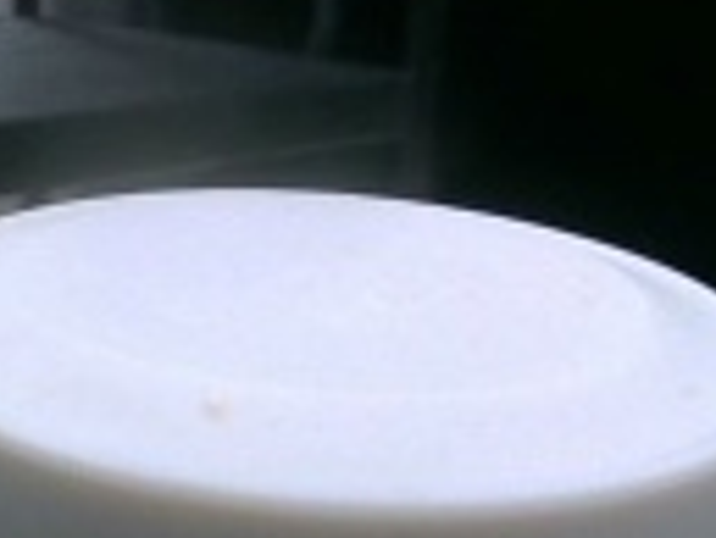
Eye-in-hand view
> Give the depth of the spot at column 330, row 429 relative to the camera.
6.2 centimetres, roughly.
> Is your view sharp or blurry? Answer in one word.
Blurry
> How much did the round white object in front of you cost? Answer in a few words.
Can't tell from the photo
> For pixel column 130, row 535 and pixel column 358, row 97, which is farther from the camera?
Pixel column 358, row 97 sits farther back.
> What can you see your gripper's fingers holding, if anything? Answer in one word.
Nothing
